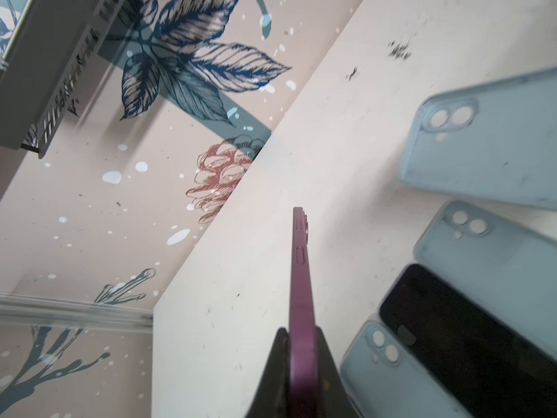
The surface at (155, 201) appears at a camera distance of 60.6 centimeters.
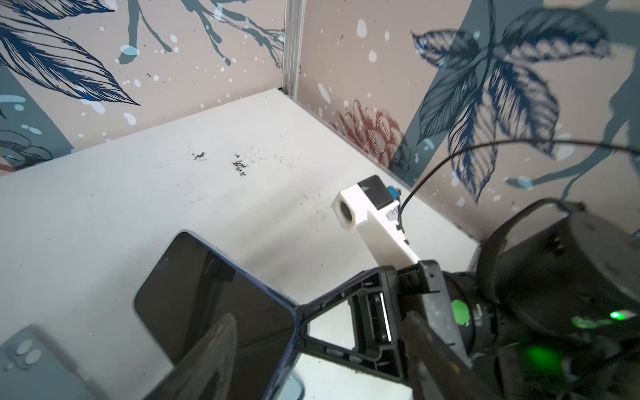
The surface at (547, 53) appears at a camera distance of 34.0 centimeters.
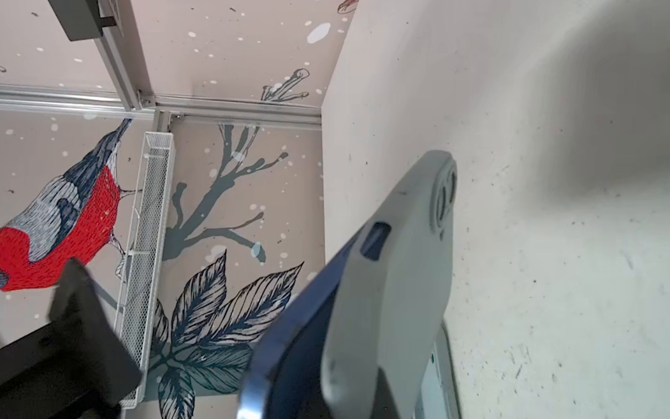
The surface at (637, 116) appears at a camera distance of 18.3 centimeters.
